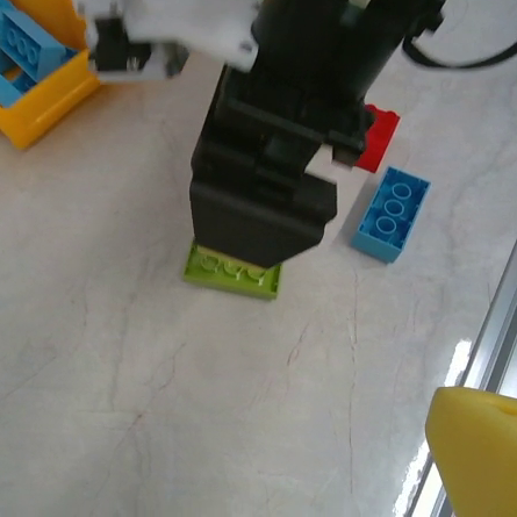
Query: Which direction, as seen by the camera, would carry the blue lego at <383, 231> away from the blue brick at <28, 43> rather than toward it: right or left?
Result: Right.
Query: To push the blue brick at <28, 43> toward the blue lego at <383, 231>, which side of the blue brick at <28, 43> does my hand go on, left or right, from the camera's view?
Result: Left.
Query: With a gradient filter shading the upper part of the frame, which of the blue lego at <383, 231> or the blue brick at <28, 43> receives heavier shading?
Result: The blue brick.
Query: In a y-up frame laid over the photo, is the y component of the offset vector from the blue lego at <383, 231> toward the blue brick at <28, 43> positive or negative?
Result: Positive.
